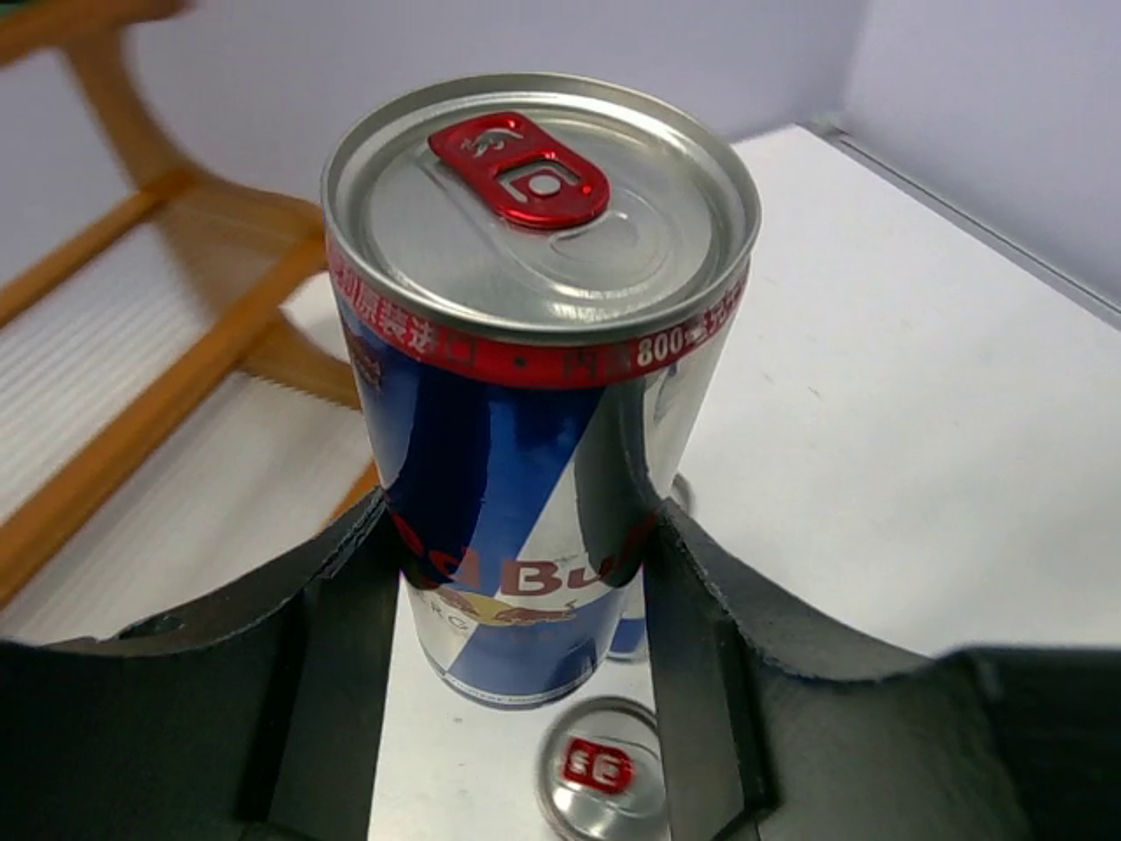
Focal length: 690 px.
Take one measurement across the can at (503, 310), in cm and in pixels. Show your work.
Real span ≈ 8.9 cm
Opposite edges: (405, 571), (590, 81)
Apparent span = √((590 - 405)² + (571 - 81)²) = 524 px
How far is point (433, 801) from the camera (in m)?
0.349
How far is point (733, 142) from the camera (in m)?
0.763
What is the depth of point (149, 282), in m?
0.463
